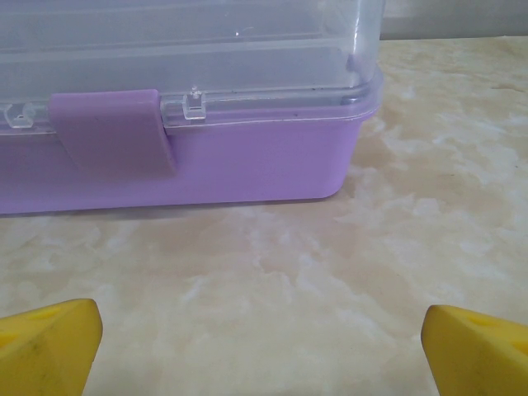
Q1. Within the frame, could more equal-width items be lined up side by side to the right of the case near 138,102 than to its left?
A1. yes

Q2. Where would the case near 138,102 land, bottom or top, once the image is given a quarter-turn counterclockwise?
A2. bottom

